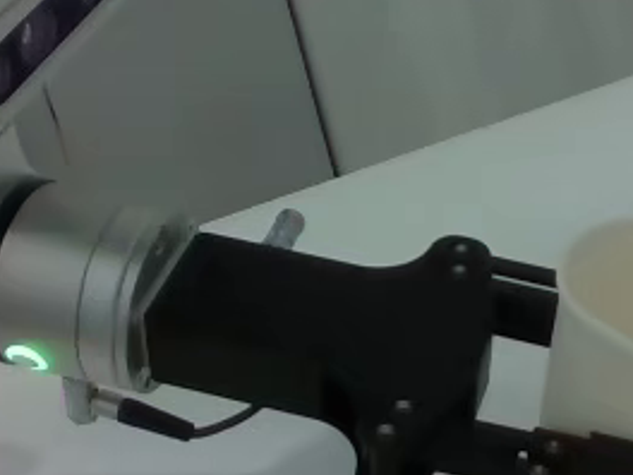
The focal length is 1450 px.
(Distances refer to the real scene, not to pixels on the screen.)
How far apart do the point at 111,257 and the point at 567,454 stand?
13.7 cm

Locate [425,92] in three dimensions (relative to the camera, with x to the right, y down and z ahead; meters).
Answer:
(0.119, -0.159, 1.582)

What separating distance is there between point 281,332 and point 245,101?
1.492m

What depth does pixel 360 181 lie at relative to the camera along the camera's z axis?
82.6 centimetres

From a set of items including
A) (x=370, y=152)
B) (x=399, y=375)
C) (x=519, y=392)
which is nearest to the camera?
(x=399, y=375)

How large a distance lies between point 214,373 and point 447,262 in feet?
0.243

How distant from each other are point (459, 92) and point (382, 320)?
1122 millimetres

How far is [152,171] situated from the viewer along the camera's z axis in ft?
6.221

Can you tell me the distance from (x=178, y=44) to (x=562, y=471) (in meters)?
1.502

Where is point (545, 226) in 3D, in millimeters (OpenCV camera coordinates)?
(112, -5, 702)

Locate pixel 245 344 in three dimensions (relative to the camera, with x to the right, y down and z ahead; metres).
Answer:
(-0.020, 0.030, 0.410)

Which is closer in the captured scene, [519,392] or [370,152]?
[519,392]

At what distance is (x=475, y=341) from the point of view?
1.324 feet

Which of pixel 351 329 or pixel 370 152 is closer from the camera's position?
pixel 351 329

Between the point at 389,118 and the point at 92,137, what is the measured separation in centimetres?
40.6

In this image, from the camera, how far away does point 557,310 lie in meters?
0.410

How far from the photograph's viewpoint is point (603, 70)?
1.259m

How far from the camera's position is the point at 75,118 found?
1.855 meters

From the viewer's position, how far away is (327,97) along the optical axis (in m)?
1.856

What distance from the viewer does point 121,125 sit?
1.868 m

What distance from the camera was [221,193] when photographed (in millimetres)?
1921

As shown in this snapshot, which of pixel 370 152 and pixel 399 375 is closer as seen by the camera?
pixel 399 375

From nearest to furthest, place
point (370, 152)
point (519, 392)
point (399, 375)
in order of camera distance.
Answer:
point (399, 375)
point (519, 392)
point (370, 152)
